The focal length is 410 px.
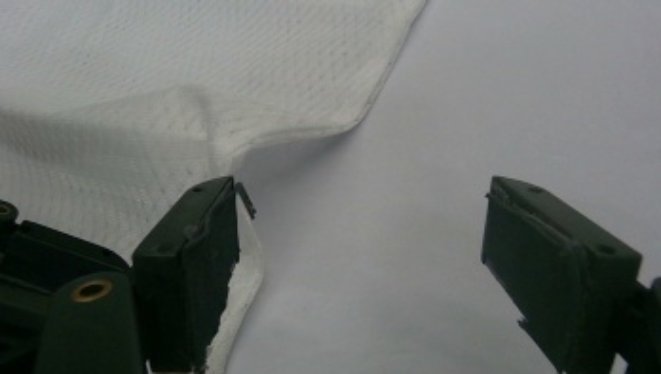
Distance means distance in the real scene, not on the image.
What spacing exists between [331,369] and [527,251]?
8.8cm

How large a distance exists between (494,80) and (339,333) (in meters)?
0.13

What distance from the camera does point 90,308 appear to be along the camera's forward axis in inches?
2.49

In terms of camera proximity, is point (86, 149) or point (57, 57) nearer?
point (86, 149)

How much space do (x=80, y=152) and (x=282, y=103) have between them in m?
0.10

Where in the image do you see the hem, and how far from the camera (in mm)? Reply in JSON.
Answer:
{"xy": [371, 97], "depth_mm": 196}

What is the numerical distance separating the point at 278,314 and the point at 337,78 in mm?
116

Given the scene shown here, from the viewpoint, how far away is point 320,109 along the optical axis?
7.82 inches

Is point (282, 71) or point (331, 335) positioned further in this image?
point (282, 71)

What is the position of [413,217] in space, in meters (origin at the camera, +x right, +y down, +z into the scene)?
(0.033, 0.012, 0.166)

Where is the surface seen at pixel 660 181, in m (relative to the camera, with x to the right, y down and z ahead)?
(0.127, -0.002, 0.159)

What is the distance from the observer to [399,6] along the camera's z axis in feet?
0.72

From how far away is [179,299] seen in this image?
0.227 feet

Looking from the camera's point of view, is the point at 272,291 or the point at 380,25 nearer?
the point at 272,291

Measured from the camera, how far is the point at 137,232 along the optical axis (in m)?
0.18

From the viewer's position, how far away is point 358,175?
178mm

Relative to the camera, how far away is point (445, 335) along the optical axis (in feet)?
0.47

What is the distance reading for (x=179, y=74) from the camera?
22.8 centimetres
